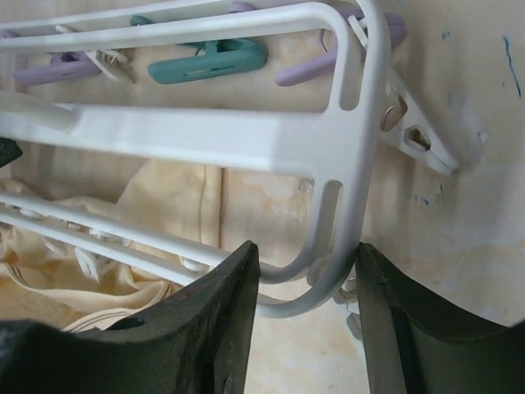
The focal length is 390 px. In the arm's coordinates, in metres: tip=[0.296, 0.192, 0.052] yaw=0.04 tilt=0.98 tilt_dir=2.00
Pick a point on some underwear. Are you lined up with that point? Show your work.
Underwear: pixel (165, 204)
Going straight down, the gripper lands at: (310, 249)
Gap right in the image ~ -0.115 m
Gap up in the image ~ 0.017 m
Image right, in the arm's axes = (cos(yaw), sin(yaw)) = (cos(0.04), sin(0.04)) = (0.999, 0.040)
Image up, in the arm's axes = (-sin(yaw), cos(yaw)) = (-0.040, 0.999)
Move = gap right * image right + gap up * image up = -0.115 * (0.999, 0.040) + 0.017 * (-0.040, 0.999) = (-0.116, 0.012) m
Goal = tip + move = (0.296, 0.192) + (-0.116, 0.012) = (0.180, 0.204) m
Distance to move = sqrt((-0.116)**2 + 0.012**2) = 0.117 m
Lined up (within 0.02 m)? 0.117 >= 0.02, so no
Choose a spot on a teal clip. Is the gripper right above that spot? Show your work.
Teal clip: pixel (204, 62)
Going straight down, the gripper lands at: (310, 249)
Gap right in the image ~ -0.075 m
Gap up in the image ~ 0.092 m
Image right, in the arm's axes = (cos(yaw), sin(yaw)) = (cos(0.04), sin(0.04)) = (0.999, 0.040)
Image up, in the arm's axes = (-sin(yaw), cos(yaw)) = (-0.040, 0.999)
Move = gap right * image right + gap up * image up = -0.075 * (0.999, 0.040) + 0.092 * (-0.040, 0.999) = (-0.079, 0.089) m
Goal = tip + move = (0.296, 0.192) + (-0.079, 0.089) = (0.217, 0.281) m
Distance to move = sqrt((-0.079)**2 + 0.089**2) = 0.119 m
Lined up (within 0.02 m)? 0.119 >= 0.02, so no
